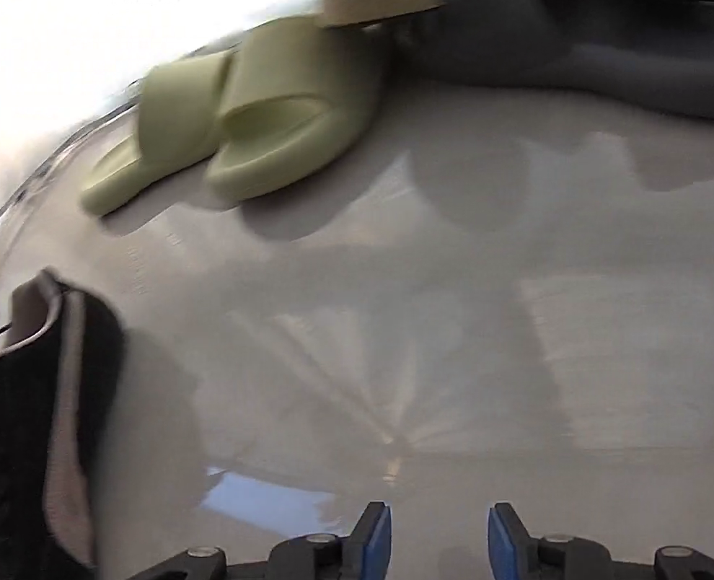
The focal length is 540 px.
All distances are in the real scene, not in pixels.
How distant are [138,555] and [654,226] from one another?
0.985 feet

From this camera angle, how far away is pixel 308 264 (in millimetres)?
302

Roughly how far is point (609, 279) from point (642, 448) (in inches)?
3.03

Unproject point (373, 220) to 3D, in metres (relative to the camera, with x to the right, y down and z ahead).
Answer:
(0.008, -0.039, 0.299)

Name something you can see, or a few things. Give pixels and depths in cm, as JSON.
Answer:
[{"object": "green slides", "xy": [245, 110], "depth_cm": 35.8}, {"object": "grey slide", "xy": [620, 60], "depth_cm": 24.9}, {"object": "black sneaker", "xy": [43, 442], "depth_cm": 25.3}]

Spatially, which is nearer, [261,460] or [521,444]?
[521,444]

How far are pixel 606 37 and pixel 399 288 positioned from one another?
0.614 feet

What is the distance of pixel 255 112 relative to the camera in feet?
1.161

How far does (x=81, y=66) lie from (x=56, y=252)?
306 millimetres

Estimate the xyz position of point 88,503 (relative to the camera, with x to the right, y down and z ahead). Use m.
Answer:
(-0.164, 0.116, 0.270)

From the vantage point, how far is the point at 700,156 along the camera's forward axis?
0.225 meters

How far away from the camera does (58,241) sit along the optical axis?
57.9 centimetres

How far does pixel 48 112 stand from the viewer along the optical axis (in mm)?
733

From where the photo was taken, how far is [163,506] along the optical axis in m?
0.248

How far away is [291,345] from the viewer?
26.9 cm

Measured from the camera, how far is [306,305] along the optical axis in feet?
0.925

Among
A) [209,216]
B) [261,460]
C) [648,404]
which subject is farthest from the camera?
[209,216]

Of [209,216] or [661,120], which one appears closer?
[661,120]
